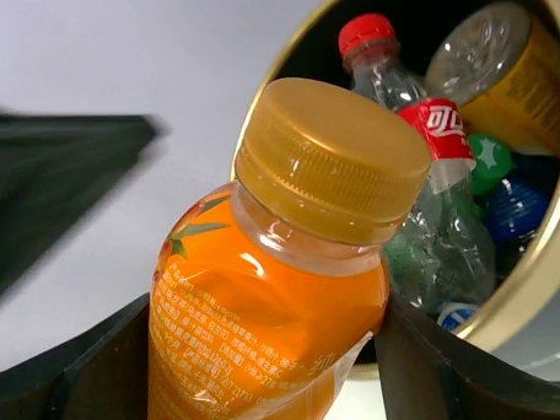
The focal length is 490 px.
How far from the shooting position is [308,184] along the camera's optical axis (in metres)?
0.09

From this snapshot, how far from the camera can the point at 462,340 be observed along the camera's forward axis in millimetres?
98

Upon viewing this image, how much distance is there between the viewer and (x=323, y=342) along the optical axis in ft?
0.33

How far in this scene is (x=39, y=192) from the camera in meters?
0.15

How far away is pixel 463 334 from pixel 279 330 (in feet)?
0.36

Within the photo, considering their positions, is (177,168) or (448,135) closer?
(448,135)

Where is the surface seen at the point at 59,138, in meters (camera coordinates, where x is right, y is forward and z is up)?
(-0.067, 0.150, 0.022)

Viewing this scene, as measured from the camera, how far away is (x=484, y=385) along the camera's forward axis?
0.07 meters

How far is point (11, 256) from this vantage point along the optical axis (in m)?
0.15

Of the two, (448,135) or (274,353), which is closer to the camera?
(274,353)

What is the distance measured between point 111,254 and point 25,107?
7.79 inches

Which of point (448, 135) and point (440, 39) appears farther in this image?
point (440, 39)

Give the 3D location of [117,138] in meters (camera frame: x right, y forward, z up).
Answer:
(-0.051, 0.154, 0.022)

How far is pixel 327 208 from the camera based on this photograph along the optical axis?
3.62 inches

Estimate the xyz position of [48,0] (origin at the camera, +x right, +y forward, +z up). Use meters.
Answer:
(-0.202, 0.433, 0.183)

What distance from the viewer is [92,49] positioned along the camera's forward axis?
1.536 feet

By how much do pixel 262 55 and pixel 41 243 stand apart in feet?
1.44

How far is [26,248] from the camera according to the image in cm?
15.3

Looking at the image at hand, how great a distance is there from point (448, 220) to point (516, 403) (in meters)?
0.17

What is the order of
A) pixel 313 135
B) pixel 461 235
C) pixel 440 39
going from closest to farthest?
pixel 313 135 < pixel 461 235 < pixel 440 39

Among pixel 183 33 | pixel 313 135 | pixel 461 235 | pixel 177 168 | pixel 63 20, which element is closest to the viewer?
pixel 313 135

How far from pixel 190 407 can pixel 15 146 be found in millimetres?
96

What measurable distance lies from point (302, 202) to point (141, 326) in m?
0.06
